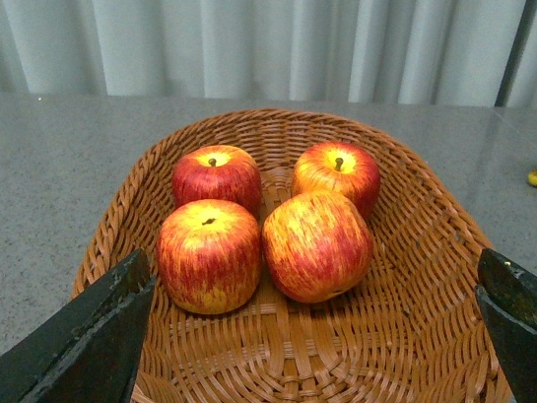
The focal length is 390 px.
[request] Compute the lateral displacement of the brown wicker basket @ (421, 197) from the center of the fingertips.
[reply] right 0.107m
[request] From the tips of the fingers, how far forward along the approach axis is the brown wicker basket @ (421, 197)?
[reply] 0.174m
